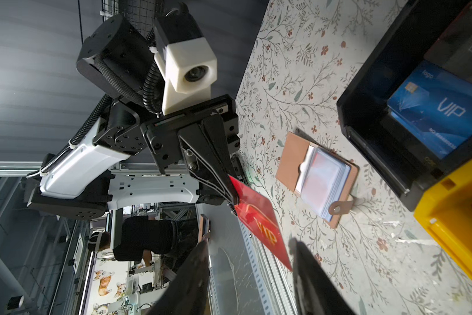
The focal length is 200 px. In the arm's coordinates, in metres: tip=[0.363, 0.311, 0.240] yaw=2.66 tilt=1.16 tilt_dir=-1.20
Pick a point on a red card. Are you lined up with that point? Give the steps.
Red card: pixel (260, 214)
Going straight down, the gripper lands at: (421, 220)
Error right in the image ~ -0.041 m
Error up in the image ~ 0.010 m
Image right, in the arm's axes = (cos(yaw), sin(yaw)) = (cos(2.66), sin(2.66)) = (-0.886, 0.463)
Image up, in the arm's axes = (-sin(yaw), cos(yaw)) = (-0.463, -0.886)
Move = error right * image right + error up * image up = -0.041 * (-0.886, 0.463) + 0.010 * (-0.463, -0.886) = (0.032, -0.028) m
Goal = tip + move = (0.363, 0.311) + (0.032, -0.028) = (0.395, 0.283) m
Length of the move = sqrt(0.032**2 + (-0.028)**2) = 0.043 m
Lined up (within 0.02 m)? 0.043 >= 0.02, so no
